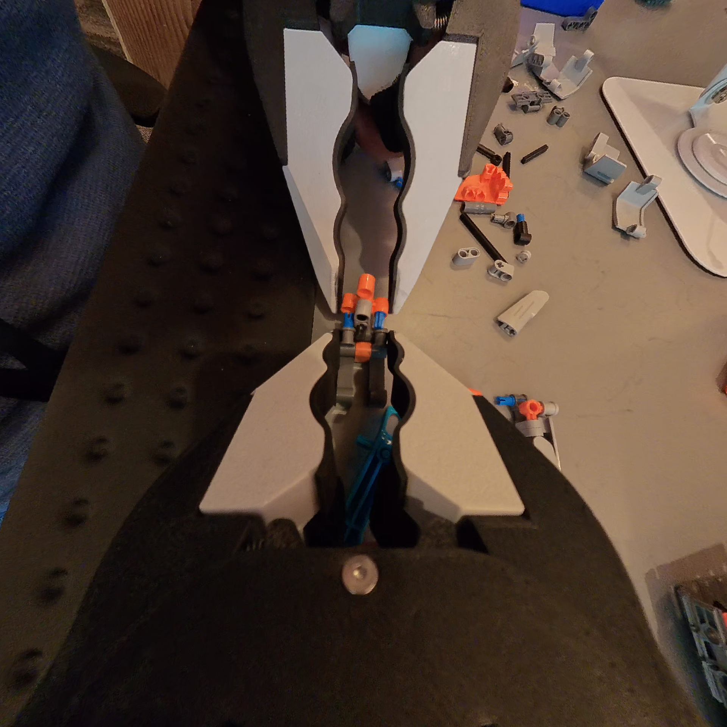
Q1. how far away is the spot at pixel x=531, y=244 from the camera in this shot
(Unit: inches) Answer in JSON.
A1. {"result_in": 8.5}

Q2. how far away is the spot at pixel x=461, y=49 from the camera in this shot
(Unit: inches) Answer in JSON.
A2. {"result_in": 4.3}

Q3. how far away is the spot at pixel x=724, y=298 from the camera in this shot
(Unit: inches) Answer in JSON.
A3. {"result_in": 9.1}

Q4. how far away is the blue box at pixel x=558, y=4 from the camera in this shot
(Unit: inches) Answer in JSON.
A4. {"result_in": 12.5}

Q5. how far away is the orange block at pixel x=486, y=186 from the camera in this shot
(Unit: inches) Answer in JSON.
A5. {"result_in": 8.7}

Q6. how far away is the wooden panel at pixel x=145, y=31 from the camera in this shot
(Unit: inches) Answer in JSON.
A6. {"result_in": 20.0}

